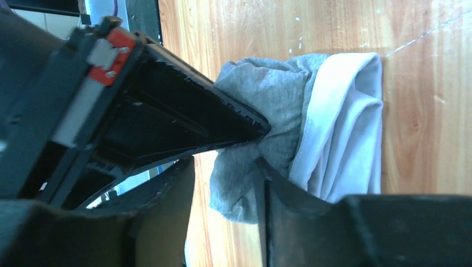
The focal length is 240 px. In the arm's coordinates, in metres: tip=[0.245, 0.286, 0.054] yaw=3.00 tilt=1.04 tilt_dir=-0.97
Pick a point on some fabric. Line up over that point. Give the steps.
Fabric: at (315, 93)
Going straight down, the gripper lands at: (224, 160)
Gap right in the image ≈ 0.051 m
Gap up in the image ≈ 0.043 m
Image right, in the arm's axes = (cos(yaw), sin(yaw)) = (cos(3.00), sin(3.00)) = (-0.990, 0.141)
Image up, in the arm's axes = (-sin(yaw), cos(yaw)) = (-0.141, -0.990)
Move = gap right * image right + gap up * image up = 0.051 * (-0.990, 0.141) + 0.043 * (-0.141, -0.990) = (-0.057, -0.035) m
Goal = tip + move = (0.245, 0.286) + (-0.057, -0.035) = (0.188, 0.251) m
Distance to move = sqrt((-0.057)^2 + (-0.035)^2) = 0.067 m
Lined up before moving (within 0.02 m)? 0.067 >= 0.02, so no
